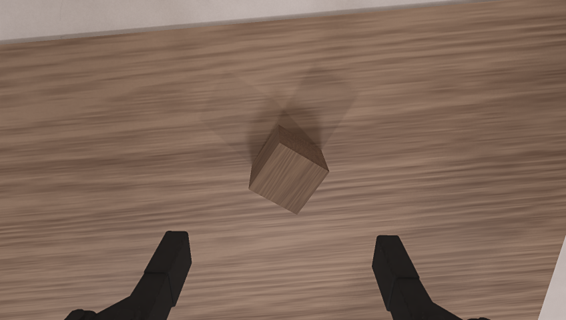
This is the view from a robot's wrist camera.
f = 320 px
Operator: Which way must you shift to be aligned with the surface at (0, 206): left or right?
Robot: left
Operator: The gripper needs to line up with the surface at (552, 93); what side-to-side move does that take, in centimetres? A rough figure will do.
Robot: right 19 cm
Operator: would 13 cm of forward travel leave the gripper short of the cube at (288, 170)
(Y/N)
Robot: N
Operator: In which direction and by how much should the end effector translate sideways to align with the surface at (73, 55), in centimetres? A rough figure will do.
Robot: left 14 cm
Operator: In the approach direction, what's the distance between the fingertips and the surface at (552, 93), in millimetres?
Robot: 117 mm
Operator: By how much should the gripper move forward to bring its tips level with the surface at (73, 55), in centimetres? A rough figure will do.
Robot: 10 cm
